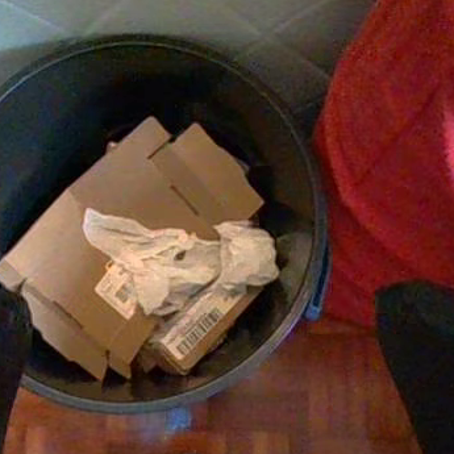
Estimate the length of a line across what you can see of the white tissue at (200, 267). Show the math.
Actual span ≈ 17.2 cm
Edge pixels: (113, 260), (278, 274)
Span in pixels = √((278 - 113)² + (274 - 260)²) = 166 px
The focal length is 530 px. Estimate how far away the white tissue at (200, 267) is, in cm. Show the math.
Depth = focal length × actual span / span in pixels = 530 × 17.2 / 166 = 54.9 cm
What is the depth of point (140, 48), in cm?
42.5
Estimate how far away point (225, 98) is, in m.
0.462
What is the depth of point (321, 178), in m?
0.421
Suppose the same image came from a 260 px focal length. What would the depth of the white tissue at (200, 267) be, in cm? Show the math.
Depth = focal length × actual span / span in pixels = 260 × 17.2 / 166 = 26.9 cm
